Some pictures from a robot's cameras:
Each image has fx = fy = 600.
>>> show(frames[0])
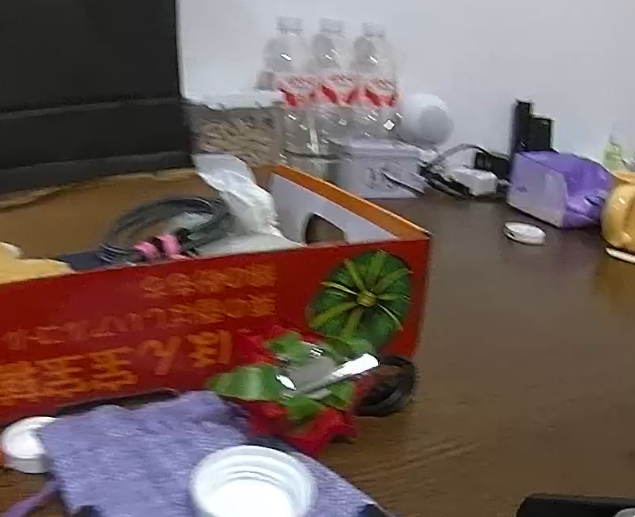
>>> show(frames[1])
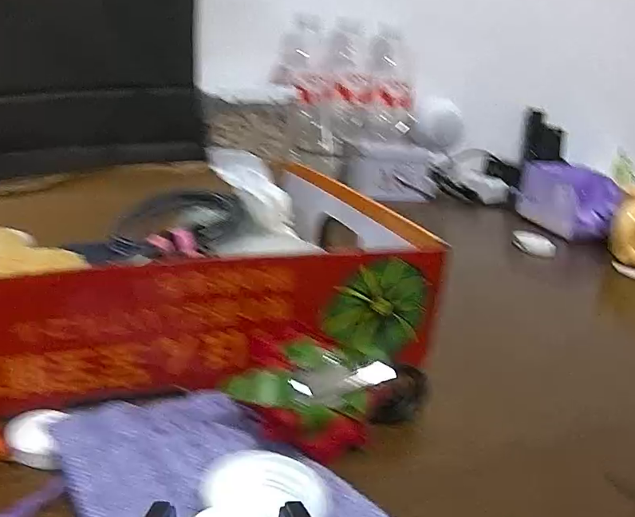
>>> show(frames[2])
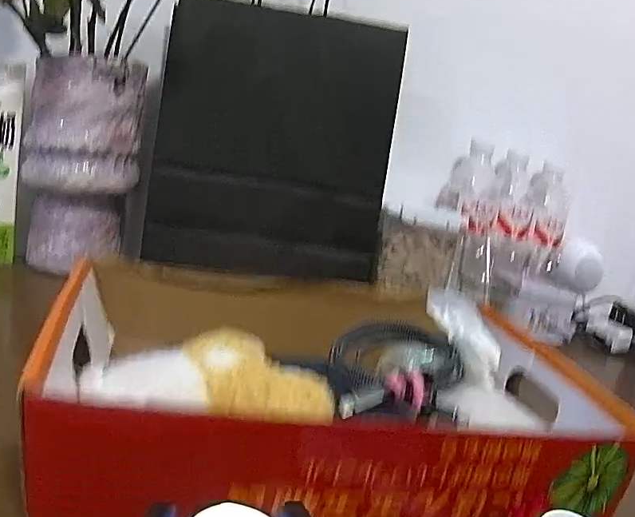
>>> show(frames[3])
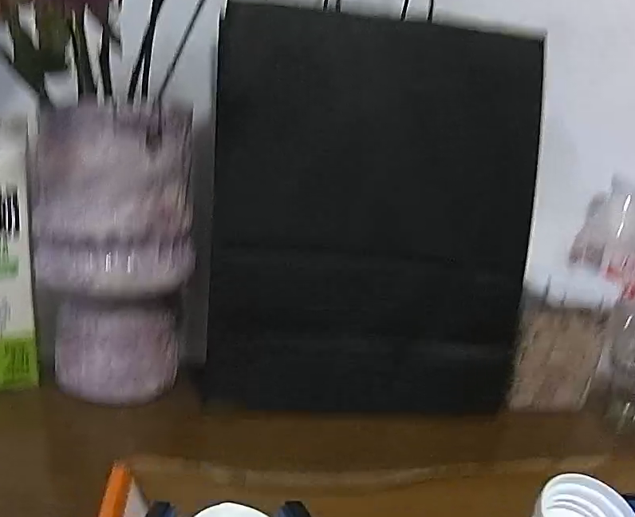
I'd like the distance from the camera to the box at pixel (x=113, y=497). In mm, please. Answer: 221 mm
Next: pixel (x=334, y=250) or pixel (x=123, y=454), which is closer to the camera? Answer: pixel (x=123, y=454)
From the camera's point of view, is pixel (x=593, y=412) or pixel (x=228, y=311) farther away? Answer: pixel (x=593, y=412)
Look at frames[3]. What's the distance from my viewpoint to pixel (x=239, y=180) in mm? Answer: 439 mm
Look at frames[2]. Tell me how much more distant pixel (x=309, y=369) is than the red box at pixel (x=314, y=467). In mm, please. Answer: 151 mm
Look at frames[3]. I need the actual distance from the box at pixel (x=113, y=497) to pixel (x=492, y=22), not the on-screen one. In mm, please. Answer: 530 mm
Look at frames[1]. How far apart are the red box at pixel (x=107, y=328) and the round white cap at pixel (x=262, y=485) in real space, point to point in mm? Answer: 99 mm
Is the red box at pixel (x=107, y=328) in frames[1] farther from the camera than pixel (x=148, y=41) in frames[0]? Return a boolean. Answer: false
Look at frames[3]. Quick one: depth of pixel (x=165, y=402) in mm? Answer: 466 mm
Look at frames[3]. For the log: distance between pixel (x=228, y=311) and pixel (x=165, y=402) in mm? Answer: 95 mm
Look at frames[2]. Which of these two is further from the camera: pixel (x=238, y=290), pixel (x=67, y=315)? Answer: pixel (x=238, y=290)
